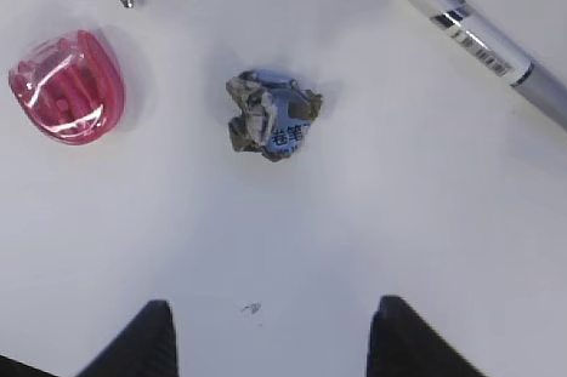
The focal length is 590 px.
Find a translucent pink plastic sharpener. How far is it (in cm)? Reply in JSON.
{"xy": [66, 85], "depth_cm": 23.1}
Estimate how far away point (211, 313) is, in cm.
27.6
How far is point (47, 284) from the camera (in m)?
0.28
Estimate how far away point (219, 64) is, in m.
0.24
